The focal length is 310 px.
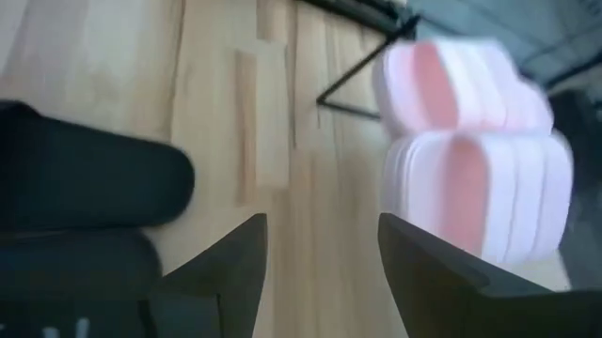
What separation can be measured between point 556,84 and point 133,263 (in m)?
3.64

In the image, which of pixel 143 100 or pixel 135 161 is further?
pixel 143 100

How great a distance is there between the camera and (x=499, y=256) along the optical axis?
17.8 cm

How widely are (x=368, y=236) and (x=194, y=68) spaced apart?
0.29 meters

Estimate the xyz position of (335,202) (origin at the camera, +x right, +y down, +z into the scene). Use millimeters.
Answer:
(46, 40, 384)

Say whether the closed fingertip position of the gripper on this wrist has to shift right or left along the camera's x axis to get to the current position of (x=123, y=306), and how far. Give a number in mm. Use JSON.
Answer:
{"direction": "left", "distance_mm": 31}

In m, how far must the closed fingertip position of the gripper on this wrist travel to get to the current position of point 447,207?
0.11

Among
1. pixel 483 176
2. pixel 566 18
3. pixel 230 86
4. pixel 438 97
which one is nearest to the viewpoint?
pixel 483 176

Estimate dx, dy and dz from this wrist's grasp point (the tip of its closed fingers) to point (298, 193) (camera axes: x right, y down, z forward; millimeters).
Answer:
(-11, 10, 253)

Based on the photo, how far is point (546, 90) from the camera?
2.67 meters

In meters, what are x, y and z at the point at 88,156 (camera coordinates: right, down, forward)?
(-0.171, -0.011, 0.245)

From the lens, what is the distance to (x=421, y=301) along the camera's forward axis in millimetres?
77

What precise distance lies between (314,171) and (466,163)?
22.1 cm

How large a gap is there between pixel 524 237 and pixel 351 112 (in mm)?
299

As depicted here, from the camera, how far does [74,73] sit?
0.28 m

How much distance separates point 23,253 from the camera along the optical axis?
20.8cm

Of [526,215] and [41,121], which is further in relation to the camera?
[41,121]

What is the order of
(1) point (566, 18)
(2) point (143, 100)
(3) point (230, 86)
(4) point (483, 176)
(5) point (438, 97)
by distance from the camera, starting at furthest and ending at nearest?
(1) point (566, 18) → (3) point (230, 86) → (2) point (143, 100) → (5) point (438, 97) → (4) point (483, 176)

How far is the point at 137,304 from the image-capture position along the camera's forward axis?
34mm

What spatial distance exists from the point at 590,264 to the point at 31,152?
3053mm

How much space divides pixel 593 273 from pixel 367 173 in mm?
2727

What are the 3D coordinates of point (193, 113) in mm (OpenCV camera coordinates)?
(-114, -62, 330)

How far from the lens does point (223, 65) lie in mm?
367

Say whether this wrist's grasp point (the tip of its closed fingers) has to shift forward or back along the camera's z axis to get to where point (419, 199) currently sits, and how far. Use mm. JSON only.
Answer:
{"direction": "forward", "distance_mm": 69}

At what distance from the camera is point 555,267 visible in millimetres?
307

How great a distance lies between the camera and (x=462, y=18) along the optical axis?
8.824ft

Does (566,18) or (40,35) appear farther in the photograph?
(566,18)
